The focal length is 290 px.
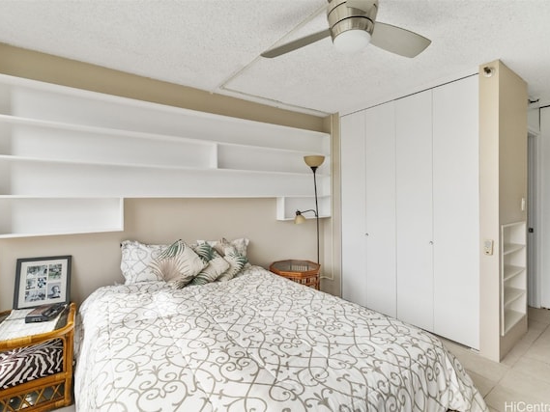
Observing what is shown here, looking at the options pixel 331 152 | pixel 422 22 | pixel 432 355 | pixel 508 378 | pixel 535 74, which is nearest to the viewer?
pixel 432 355

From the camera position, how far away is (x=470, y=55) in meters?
2.17

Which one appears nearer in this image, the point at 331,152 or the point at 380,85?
the point at 380,85

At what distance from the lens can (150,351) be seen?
1.35 m

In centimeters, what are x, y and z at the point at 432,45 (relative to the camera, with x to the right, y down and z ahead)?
(112, -114, 204)

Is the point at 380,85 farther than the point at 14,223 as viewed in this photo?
Yes

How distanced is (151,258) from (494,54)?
3.10 meters

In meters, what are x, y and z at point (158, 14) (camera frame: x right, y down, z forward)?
(-0.69, -1.13, 1.69)

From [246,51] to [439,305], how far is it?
2766 millimetres

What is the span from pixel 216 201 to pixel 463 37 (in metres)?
2.39

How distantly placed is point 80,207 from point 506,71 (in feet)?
11.8

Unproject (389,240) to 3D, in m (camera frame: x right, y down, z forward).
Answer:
(1.23, 0.38, 3.09)

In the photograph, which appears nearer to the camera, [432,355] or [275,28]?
[432,355]

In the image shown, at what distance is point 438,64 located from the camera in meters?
2.31

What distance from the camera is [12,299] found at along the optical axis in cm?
203

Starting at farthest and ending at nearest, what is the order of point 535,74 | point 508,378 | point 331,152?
1. point 331,152
2. point 535,74
3. point 508,378

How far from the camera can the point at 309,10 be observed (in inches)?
64.2

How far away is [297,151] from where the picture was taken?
3.33 m

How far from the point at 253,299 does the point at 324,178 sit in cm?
213

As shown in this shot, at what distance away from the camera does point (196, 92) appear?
280cm

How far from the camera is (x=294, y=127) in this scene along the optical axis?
3.47 m

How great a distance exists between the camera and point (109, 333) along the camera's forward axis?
153 cm

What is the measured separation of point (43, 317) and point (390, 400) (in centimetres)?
206
